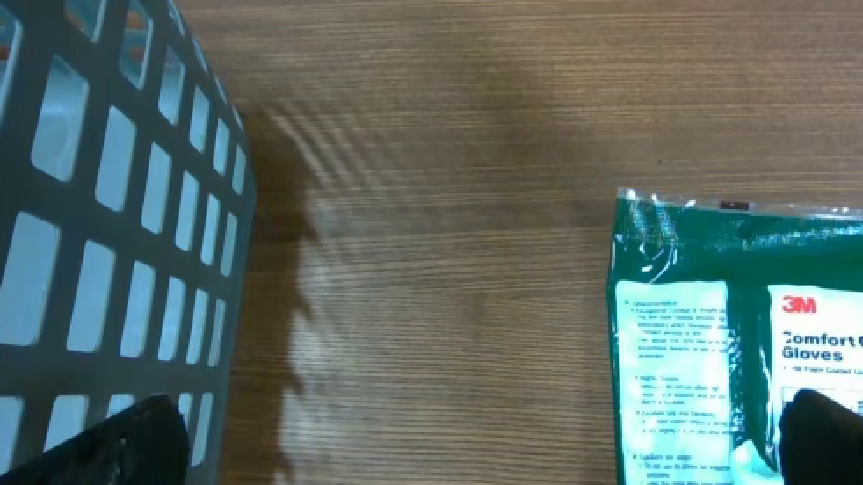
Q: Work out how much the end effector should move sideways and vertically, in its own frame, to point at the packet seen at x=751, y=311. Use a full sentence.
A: The gripper should go 125 mm to the right and 82 mm down.
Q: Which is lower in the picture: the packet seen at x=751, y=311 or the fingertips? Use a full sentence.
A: In the picture, the fingertips appear lower than the packet seen at x=751, y=311.
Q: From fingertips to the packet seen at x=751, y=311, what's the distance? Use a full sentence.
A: Measured at the fingertips, my distance to the packet seen at x=751, y=311 is 212 mm.
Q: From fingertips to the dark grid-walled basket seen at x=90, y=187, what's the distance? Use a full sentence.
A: Measured at the fingertips, my distance to the dark grid-walled basket seen at x=90, y=187 is 117 mm.
